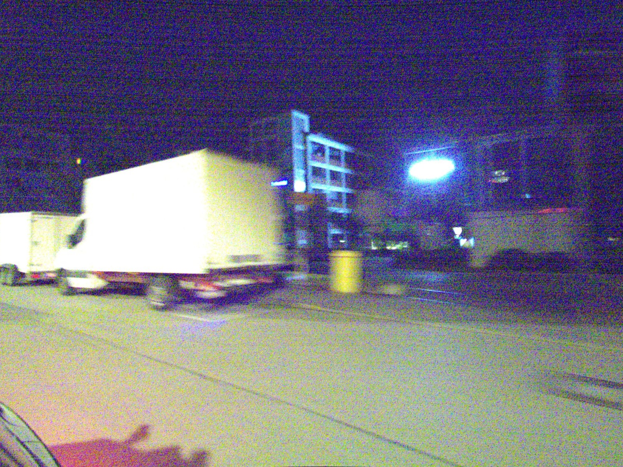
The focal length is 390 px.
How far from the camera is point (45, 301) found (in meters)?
9.78

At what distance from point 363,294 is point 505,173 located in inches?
2145

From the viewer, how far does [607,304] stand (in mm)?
8829

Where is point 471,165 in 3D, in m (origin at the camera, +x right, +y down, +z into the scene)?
(23.16, -9.59, 55.53)

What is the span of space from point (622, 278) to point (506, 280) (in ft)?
13.6

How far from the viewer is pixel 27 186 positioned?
6328 centimetres

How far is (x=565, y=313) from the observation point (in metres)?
7.93

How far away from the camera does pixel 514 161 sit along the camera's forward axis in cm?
5386

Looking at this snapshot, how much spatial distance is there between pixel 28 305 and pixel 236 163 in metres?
5.99

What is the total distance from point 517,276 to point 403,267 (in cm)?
809

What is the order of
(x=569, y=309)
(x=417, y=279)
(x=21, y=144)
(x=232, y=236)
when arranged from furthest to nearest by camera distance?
(x=21, y=144), (x=417, y=279), (x=569, y=309), (x=232, y=236)

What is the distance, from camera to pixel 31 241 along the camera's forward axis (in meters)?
12.8

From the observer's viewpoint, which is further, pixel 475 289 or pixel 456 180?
pixel 456 180

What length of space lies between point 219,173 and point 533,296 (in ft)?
29.0

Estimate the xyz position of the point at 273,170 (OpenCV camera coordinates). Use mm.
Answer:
(-866, -1386, 8847)

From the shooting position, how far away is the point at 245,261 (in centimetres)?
801

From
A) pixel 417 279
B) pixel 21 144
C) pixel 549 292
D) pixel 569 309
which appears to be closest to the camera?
pixel 569 309

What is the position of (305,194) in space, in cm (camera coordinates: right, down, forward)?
(-15, -103, 1063)

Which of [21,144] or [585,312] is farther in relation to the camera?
[21,144]

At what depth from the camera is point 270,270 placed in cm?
870

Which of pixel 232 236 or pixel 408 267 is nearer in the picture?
pixel 232 236

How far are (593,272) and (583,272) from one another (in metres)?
0.37

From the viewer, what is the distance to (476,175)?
56.6 m
